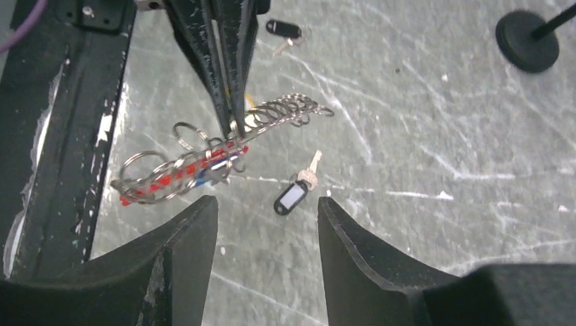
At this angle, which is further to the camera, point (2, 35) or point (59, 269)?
point (2, 35)

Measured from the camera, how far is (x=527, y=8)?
0.63 meters

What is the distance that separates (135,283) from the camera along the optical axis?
6.8 centimetres

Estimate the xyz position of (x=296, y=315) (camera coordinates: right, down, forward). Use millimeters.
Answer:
(9, 167, 407)

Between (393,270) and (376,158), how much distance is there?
0.42 meters

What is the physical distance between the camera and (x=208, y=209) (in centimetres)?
13.3

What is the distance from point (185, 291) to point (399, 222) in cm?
40.4

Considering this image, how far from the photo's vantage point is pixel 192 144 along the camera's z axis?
0.43 metres

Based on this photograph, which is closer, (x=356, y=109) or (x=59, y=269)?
(x=59, y=269)

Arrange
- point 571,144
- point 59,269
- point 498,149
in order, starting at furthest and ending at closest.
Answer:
point 571,144 > point 498,149 > point 59,269

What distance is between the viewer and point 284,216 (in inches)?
16.99

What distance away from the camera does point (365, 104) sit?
498mm

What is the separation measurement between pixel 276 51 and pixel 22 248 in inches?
14.22

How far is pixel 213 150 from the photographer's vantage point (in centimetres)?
19.2

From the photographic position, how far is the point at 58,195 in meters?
0.37

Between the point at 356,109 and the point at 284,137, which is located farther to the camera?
the point at 356,109

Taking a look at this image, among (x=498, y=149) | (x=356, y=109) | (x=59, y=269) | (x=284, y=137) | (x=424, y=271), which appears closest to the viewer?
(x=424, y=271)

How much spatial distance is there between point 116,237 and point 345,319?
350 millimetres

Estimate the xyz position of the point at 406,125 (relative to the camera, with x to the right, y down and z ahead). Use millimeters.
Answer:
(161, -51, 506)

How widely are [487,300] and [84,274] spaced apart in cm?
7.2

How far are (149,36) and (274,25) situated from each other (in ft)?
0.53

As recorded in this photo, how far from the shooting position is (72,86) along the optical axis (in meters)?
0.41

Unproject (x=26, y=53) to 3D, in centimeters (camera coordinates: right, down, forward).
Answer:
(-29.0, -12.2, 39.8)
